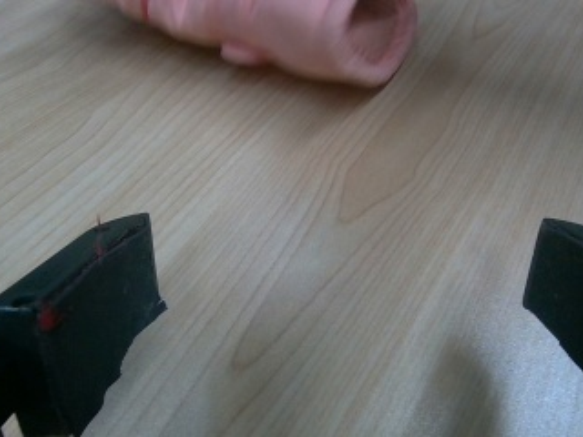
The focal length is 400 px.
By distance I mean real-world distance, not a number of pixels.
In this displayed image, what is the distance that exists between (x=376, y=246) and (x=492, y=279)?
3.7 centimetres

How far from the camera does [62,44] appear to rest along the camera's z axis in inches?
8.91

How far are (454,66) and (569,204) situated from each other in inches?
3.30

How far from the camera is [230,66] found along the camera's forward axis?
7.79 inches

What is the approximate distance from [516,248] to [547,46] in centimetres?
11.8

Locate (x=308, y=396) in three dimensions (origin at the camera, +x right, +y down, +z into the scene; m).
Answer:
(0.005, 0.048, 0.107)

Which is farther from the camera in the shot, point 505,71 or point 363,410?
point 505,71

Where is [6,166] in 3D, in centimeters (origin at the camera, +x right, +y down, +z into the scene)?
(-12.2, -2.2, 17.3)

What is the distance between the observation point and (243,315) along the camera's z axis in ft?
0.400

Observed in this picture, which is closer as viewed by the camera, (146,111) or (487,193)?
(487,193)

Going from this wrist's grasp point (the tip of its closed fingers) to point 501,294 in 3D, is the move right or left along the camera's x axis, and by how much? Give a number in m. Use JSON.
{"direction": "right", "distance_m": 0.050}

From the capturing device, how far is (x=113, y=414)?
0.110 m

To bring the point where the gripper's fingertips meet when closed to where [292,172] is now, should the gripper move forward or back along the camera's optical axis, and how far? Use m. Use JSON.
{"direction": "forward", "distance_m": 0.040}

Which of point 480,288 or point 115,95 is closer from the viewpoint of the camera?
point 480,288

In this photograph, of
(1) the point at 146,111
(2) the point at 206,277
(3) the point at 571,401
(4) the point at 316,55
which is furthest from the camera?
(1) the point at 146,111

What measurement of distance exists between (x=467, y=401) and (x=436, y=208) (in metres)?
0.063

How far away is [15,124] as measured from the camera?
0.619 ft

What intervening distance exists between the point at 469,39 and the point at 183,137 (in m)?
0.145

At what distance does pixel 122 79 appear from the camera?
20.1 centimetres

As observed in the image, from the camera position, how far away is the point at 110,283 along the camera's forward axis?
2.89 inches

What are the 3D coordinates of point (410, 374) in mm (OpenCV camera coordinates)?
(33, 43, 107)

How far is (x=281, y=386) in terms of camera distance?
10.9 centimetres

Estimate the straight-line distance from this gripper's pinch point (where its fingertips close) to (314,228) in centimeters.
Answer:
2.5

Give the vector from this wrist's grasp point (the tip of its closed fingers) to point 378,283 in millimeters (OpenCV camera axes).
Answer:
(14, 13, 10)

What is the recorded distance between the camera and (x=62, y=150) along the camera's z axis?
0.175 meters

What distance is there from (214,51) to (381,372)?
0.176 metres

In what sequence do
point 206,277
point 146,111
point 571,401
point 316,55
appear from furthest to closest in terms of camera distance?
point 146,111 > point 316,55 > point 206,277 > point 571,401
